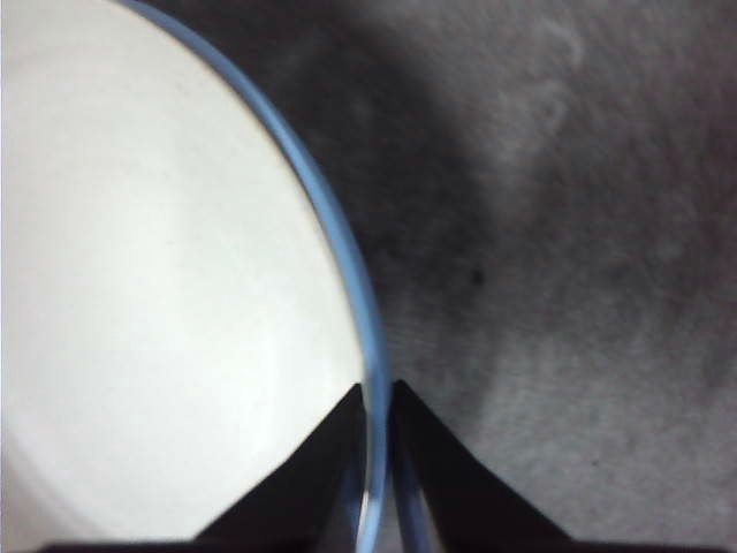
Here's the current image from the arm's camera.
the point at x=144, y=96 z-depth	139 millimeters.
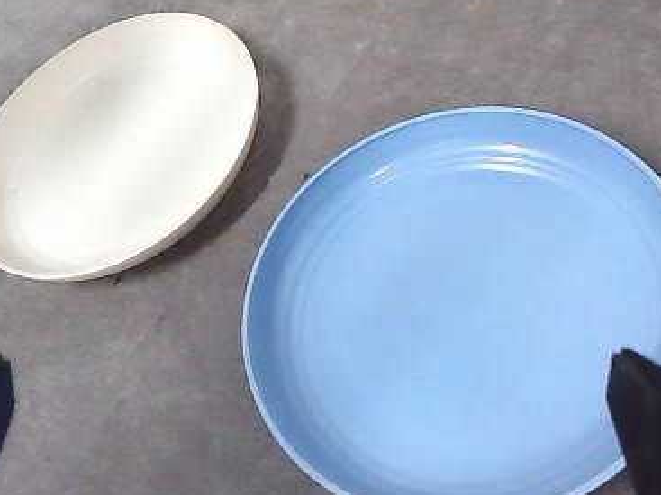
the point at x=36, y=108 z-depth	538 millimeters.
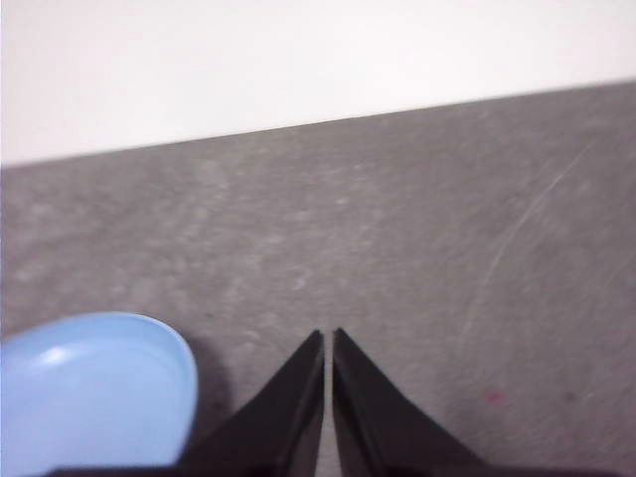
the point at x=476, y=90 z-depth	644 millimeters.
